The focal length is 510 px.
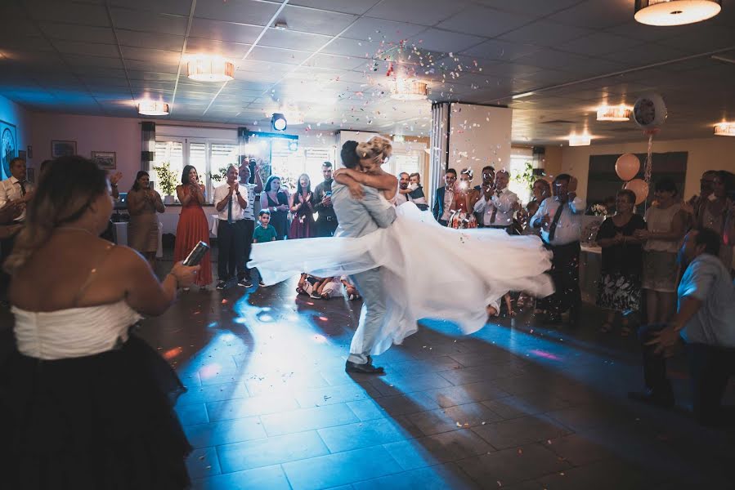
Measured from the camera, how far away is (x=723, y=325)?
120 inches

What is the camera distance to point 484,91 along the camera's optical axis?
8.23 metres

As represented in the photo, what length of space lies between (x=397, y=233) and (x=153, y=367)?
7.19ft

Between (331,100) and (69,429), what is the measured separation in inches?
345

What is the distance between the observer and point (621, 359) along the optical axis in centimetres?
446

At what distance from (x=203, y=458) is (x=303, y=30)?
4.27 metres

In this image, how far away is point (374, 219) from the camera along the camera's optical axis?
3652 millimetres

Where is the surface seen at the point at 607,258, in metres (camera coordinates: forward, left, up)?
(5.46, -2.59, -0.15)

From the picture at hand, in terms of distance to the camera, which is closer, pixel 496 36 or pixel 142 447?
pixel 142 447

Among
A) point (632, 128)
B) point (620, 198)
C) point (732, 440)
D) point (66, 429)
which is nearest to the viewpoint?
point (66, 429)

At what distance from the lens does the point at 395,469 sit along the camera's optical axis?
2.61 meters

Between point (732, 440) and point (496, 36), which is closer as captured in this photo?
point (732, 440)

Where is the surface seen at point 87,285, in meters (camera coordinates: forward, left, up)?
(1.53, 0.84, -0.12)

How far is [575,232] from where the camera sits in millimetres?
5652

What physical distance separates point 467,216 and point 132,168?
10.0 metres

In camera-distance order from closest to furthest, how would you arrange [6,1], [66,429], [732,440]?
1. [66,429]
2. [732,440]
3. [6,1]

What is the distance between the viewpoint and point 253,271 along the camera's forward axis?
28.8 ft

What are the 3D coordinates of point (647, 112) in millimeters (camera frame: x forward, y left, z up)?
(6645, -3665, 1741)

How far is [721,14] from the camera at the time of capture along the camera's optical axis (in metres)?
4.46

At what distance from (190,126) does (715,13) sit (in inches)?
476

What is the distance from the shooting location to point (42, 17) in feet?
16.4

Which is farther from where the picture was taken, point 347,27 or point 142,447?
point 347,27

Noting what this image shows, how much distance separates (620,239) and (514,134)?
10.1 metres
